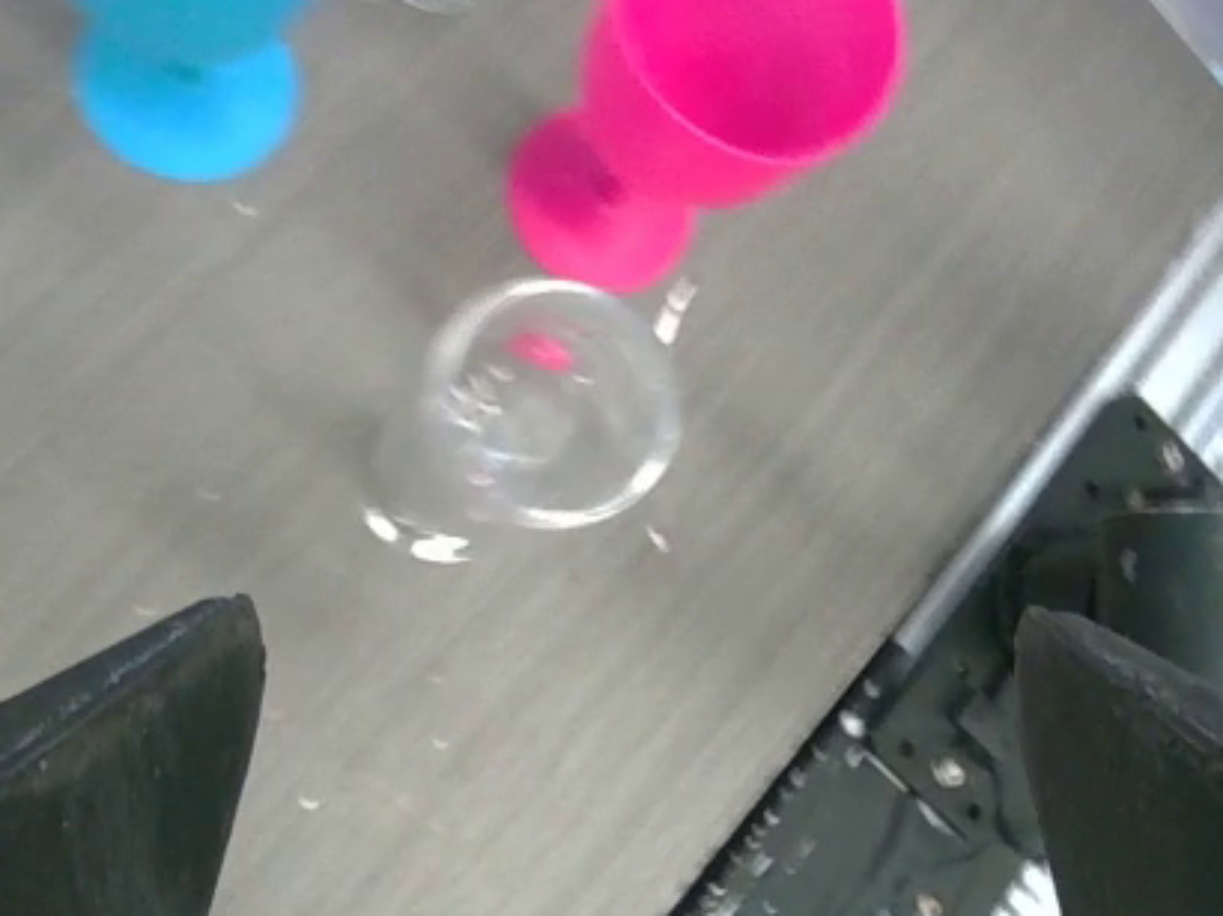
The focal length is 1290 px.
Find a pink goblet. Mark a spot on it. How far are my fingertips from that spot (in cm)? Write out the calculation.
Where the fingertips would meet: at (628, 628), depth ~ 14.9 cm
Pink goblet: at (738, 76), depth ~ 41.7 cm
Forward = object depth - fingertip depth = 41.7 - 14.9 = 26.8 cm
Right of the fingertips ~ 3.0 cm
Down from the fingertips ~ -14.5 cm
Total distance = sqrt(forward**2 + right**2 + down**2) = sqrt(26.8**2 + 3.0**2 + (-14.5)**2) = 30.6 cm
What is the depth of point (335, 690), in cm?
45.6
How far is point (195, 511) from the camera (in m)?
0.45
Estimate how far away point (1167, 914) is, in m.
0.11
